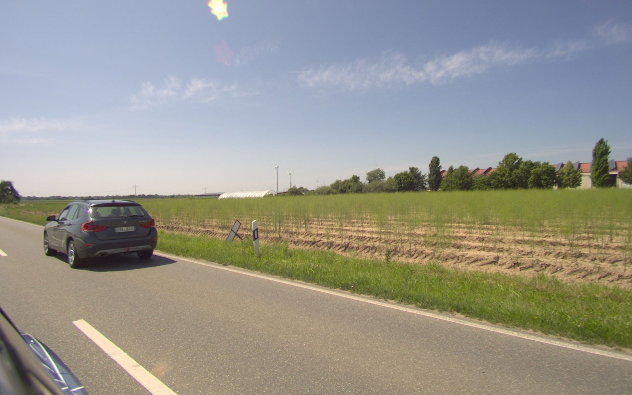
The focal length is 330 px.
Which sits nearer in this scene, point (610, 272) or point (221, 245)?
point (610, 272)

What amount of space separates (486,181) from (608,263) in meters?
80.5

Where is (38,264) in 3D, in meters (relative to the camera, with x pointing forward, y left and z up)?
(8.11, 6.72, -1.63)

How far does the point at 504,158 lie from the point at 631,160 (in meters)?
22.1

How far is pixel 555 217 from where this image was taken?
11959mm

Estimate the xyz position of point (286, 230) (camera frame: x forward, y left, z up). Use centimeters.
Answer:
(1561, 115, -160)

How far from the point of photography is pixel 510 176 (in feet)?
254

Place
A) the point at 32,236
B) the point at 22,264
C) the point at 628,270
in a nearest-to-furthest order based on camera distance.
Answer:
the point at 628,270 → the point at 22,264 → the point at 32,236

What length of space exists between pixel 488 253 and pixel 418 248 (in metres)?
1.78

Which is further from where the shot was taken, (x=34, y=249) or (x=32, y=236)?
(x=32, y=236)

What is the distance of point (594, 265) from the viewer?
651 centimetres

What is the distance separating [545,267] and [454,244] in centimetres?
336

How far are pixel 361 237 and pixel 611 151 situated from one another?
80881mm

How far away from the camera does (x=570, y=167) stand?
7068 cm

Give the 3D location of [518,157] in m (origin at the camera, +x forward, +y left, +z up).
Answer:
(77.46, -48.87, 8.85)

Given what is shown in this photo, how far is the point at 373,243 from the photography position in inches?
403

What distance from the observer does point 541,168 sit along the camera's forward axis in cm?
7175

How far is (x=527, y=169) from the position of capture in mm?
74231

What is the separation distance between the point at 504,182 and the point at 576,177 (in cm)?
1341

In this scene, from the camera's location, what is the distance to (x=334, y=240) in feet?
43.8

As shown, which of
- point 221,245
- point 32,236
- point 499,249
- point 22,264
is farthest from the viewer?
point 32,236

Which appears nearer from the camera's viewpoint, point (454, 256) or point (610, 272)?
point (610, 272)

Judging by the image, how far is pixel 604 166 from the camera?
66.8m
